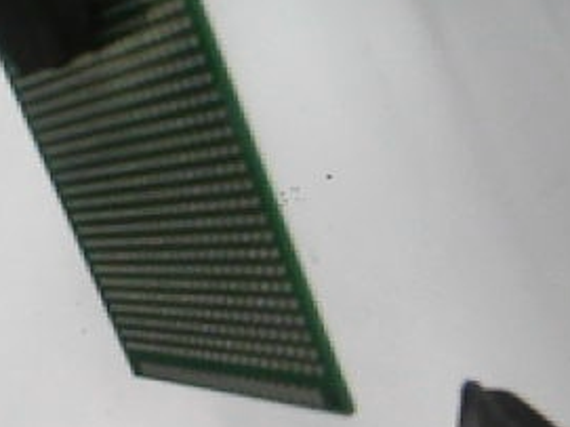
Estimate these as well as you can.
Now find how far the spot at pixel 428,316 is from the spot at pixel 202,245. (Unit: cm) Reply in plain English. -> 16.2 centimeters
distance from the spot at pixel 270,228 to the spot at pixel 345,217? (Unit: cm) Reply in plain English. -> roughly 17.6 centimeters
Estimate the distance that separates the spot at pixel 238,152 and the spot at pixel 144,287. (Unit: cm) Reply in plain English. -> Straight line: 4.1 centimeters.
